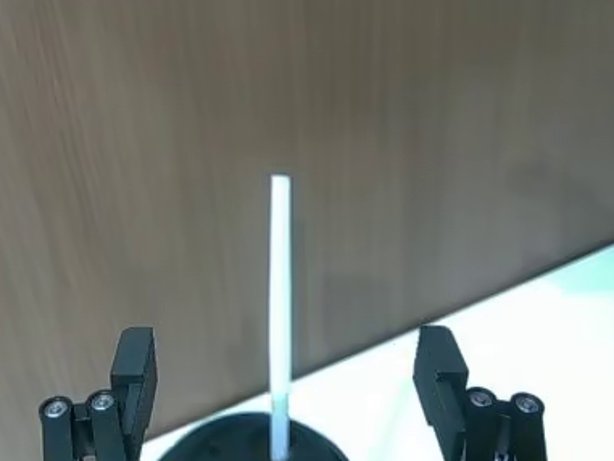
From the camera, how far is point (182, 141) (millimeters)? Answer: 330 millimeters
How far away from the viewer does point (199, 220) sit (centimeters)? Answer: 35.5 centimeters
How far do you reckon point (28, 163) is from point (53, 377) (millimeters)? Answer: 128 millimeters
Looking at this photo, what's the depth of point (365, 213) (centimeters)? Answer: 41.7 centimeters
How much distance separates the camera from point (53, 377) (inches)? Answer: 13.7 inches
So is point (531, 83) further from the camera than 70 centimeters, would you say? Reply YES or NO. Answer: NO
